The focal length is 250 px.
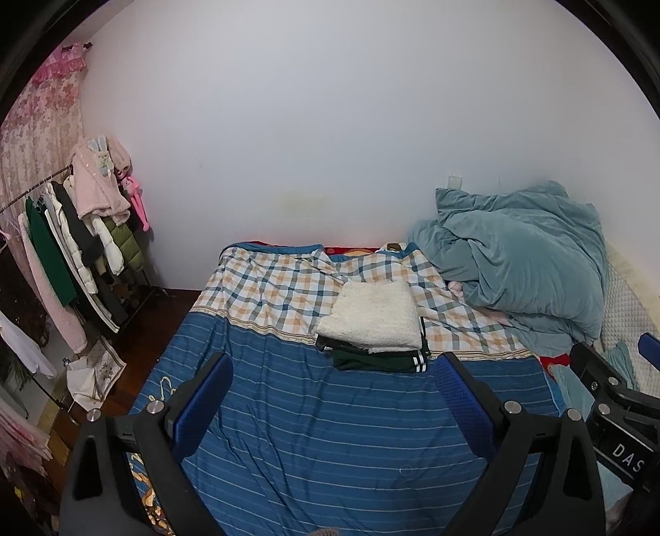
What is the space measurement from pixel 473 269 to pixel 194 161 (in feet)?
5.56

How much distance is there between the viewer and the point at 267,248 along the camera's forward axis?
1.53 meters

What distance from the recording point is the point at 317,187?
52.57 inches

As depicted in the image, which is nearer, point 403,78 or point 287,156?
point 403,78

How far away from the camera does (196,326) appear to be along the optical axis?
105.5cm

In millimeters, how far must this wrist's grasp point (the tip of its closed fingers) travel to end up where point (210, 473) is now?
816

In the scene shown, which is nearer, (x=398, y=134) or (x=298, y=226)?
(x=398, y=134)

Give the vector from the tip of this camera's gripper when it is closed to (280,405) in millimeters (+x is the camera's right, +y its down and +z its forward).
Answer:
(-177, 381, 651)

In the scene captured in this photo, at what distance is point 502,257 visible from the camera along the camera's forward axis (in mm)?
887

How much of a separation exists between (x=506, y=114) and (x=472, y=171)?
0.41 metres

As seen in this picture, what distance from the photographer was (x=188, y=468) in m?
0.56

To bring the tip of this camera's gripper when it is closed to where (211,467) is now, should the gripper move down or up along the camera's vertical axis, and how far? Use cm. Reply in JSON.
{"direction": "down", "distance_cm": 55.8}

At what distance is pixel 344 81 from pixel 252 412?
4.868ft

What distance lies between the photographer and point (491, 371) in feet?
2.75

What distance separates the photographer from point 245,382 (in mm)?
867

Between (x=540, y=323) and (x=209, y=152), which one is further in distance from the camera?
(x=209, y=152)

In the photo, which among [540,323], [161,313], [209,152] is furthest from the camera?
[161,313]

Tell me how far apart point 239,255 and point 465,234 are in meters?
1.30

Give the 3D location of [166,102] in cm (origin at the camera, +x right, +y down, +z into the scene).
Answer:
(-104.0, -113.3, 100.4)

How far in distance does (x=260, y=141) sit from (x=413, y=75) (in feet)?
2.88

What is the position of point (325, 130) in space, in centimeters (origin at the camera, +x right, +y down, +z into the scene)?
(-3.6, -78.5, 111.9)

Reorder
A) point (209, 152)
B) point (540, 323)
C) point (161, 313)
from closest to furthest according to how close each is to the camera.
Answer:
point (540, 323) → point (209, 152) → point (161, 313)

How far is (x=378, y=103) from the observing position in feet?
3.24

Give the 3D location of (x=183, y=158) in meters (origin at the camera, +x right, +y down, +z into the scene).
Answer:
(-0.941, -0.797, 1.248)

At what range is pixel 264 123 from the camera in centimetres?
111.4

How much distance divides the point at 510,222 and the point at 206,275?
204.7 cm

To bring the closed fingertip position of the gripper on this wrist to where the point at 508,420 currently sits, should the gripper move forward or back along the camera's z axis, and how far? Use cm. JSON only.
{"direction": "back", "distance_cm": 7.2}
